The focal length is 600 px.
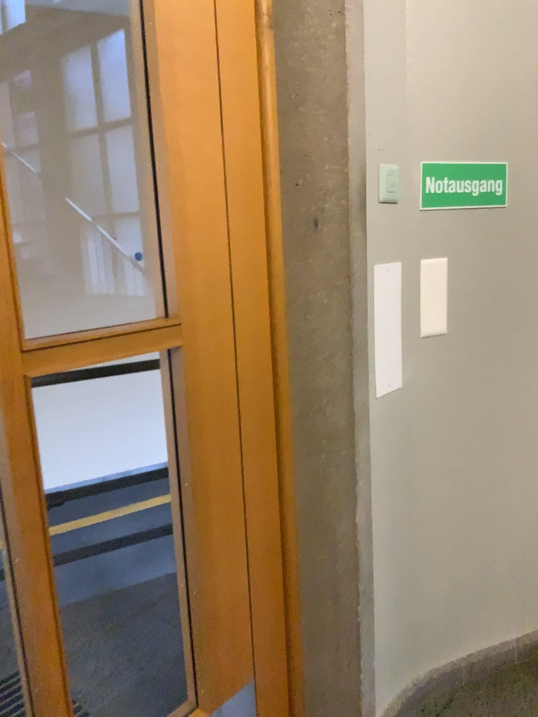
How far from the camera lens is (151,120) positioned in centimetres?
112

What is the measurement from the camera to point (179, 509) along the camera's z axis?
1.27 meters

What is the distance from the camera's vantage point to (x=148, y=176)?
1151mm

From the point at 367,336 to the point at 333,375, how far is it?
119 mm

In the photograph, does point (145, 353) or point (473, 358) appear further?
point (473, 358)

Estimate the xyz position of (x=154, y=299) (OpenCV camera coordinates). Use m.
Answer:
(-0.22, -0.10, 1.18)

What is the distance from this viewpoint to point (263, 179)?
1.33 meters

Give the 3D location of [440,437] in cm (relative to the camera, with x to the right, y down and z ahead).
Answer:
(49, 25, 170)

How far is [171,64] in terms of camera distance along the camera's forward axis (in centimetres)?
113

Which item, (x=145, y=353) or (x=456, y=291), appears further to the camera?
(x=456, y=291)

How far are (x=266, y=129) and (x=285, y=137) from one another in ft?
0.15

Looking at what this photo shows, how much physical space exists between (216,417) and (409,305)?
0.61 meters

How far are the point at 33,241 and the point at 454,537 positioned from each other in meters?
1.44

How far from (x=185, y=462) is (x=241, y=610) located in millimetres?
438

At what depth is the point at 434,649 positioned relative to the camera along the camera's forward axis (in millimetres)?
1824

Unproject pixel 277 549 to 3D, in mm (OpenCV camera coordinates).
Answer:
(24, 498, 1504)

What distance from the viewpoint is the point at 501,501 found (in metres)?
1.85

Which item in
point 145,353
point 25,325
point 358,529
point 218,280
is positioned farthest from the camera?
point 358,529

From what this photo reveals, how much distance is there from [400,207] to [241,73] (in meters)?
0.52

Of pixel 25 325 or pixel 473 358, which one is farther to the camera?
pixel 473 358

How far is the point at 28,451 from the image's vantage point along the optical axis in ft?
3.19

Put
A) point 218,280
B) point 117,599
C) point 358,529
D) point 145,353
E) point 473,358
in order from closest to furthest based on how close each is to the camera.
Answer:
point 145,353
point 218,280
point 358,529
point 473,358
point 117,599

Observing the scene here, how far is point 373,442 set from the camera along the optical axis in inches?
61.0
